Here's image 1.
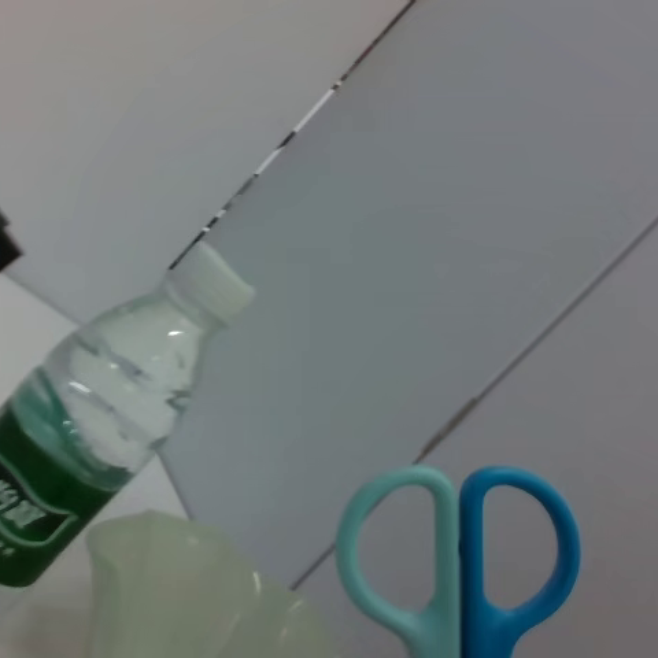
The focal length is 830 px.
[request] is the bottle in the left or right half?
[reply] Left.
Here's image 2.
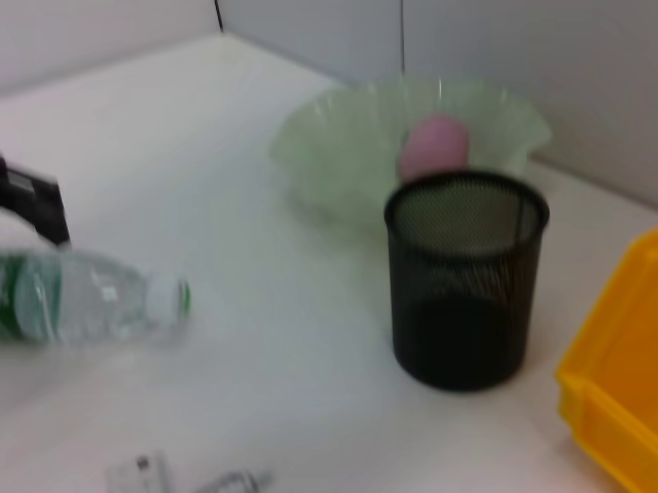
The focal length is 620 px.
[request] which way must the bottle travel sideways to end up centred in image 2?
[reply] Right.
